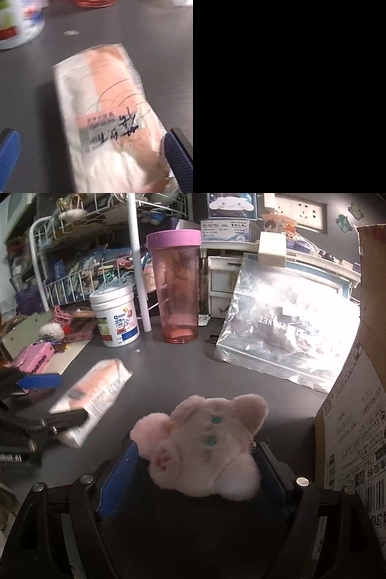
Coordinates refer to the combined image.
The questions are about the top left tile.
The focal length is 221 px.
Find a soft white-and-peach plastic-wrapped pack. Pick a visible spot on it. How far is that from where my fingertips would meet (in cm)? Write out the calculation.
Where the fingertips would meet: at (92, 128), depth ~ 13.1 cm
Soft white-and-peach plastic-wrapped pack: at (111, 134), depth ~ 11.3 cm
Forward = object depth - fingertip depth = 11.3 - 13.1 = -1.8 cm
Right of the fingertips ~ 1.0 cm
Down from the fingertips ~ -0.1 cm
Total distance = sqrt(forward**2 + right**2 + down**2) = sqrt((-1.8)**2 + 1.0**2 + (-0.1)**2) = 2.1 cm
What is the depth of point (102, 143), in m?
0.11
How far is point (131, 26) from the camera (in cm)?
21.6
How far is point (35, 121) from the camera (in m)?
0.15
